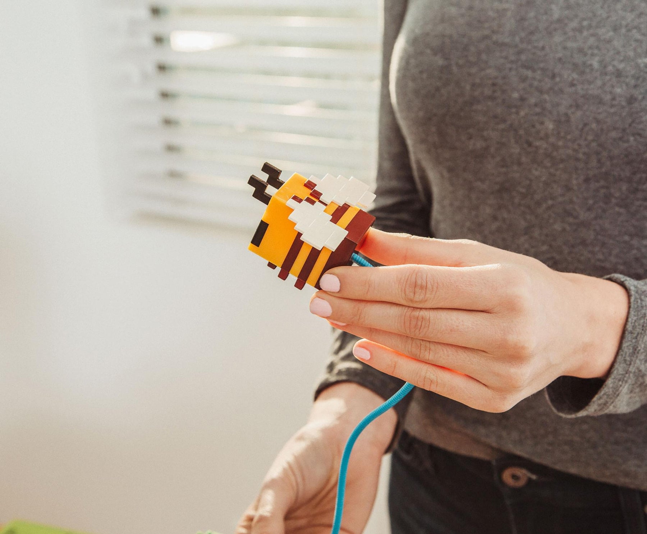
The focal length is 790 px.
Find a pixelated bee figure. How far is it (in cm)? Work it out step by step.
Position in the image: (309, 223)
Endpoints: (251, 242), (374, 198)
Apparent size = sqrt((374 - 251)^2 + (242 - 198)^2) = 131 px
Actual size: about 6.8 cm
Depth = focal length * actual size / apparent size = 790 * 6.8 / 131 = 41.0 cm
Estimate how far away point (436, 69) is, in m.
0.535
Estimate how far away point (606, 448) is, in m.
0.543
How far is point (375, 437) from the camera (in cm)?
56.7
